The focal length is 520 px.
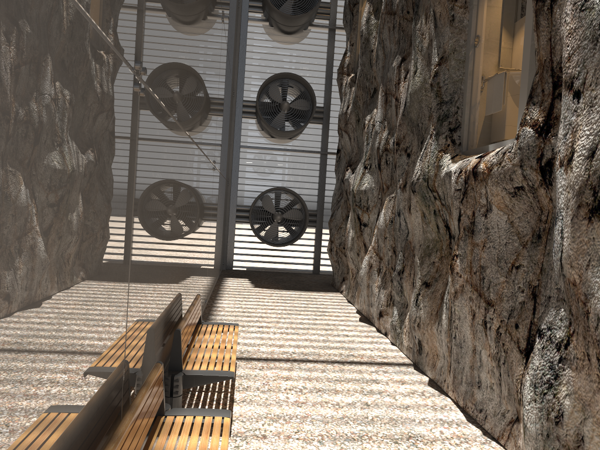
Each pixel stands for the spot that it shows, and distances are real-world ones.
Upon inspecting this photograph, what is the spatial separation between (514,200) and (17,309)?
394 cm

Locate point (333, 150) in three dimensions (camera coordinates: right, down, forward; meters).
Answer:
(1.00, -2.20, 15.45)

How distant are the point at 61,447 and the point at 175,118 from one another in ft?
9.42

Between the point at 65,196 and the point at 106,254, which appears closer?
the point at 65,196

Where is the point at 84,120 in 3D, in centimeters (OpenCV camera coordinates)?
(-82, -40, 199)

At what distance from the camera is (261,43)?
15138 mm

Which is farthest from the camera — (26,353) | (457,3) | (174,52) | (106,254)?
(457,3)

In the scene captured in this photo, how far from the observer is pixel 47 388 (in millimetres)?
1772

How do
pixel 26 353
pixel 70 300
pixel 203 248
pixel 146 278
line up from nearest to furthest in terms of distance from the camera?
pixel 26 353, pixel 70 300, pixel 146 278, pixel 203 248

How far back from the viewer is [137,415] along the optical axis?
2.67 meters

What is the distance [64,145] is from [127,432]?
4.65 ft

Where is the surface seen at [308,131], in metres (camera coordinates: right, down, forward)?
(0.25, -2.76, 15.36)

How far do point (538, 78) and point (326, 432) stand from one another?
11.2ft

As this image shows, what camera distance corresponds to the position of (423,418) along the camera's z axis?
4843 mm

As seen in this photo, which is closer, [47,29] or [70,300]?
[47,29]

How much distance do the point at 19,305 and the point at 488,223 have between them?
13.3 feet

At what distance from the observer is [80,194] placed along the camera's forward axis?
1.99 meters

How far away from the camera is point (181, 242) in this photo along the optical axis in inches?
202

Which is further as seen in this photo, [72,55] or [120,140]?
[120,140]

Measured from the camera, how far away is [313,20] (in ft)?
48.7

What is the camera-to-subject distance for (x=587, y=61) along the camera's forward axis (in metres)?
3.38

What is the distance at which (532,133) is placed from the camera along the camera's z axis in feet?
13.3

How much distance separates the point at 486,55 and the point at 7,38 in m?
5.45
